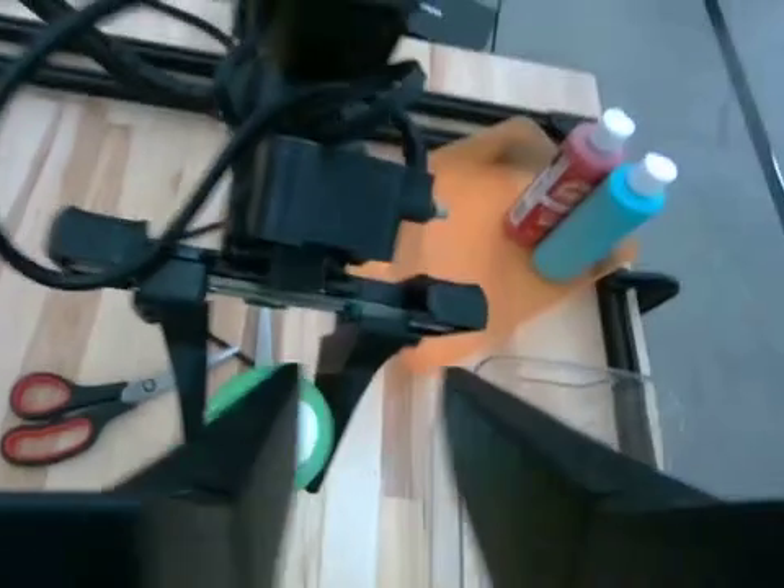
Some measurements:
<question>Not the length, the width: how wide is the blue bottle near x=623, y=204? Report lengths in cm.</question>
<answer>4.7 cm</answer>
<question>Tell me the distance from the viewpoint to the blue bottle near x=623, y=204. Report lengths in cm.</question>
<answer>Maybe 44.0 cm.</answer>
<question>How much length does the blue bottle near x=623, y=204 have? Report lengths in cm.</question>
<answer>Probably 15.5 cm.</answer>
